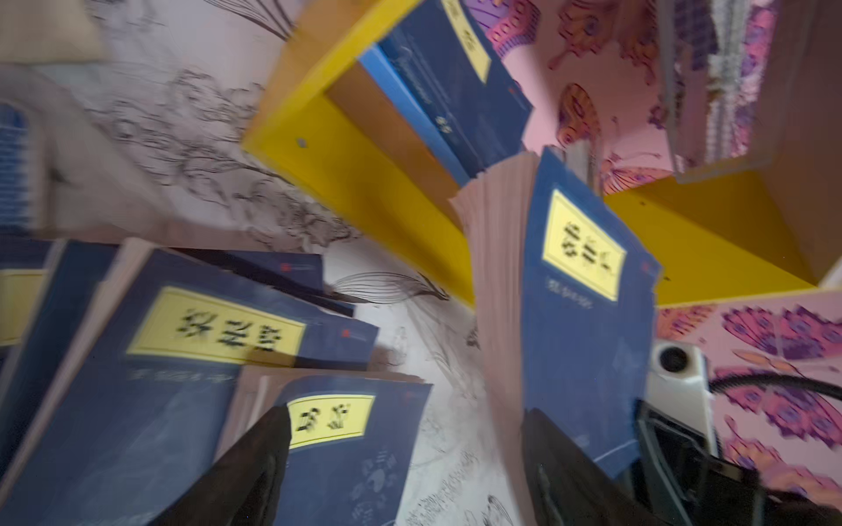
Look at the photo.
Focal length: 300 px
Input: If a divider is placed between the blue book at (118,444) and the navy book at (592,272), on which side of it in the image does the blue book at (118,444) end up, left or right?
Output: Left.
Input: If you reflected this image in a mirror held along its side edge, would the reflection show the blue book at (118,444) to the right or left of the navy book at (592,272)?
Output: Right.
